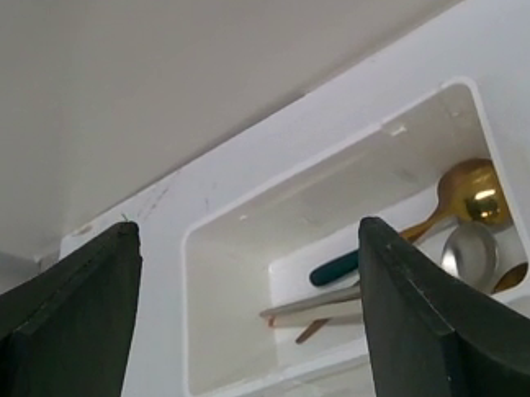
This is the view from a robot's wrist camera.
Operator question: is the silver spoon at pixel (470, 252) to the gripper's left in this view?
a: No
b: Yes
a
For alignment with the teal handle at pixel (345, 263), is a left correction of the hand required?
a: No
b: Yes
a
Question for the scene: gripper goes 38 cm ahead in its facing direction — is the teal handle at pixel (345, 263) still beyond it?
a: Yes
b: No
b
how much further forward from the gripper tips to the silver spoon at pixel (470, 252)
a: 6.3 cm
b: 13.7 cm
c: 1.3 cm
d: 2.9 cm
b
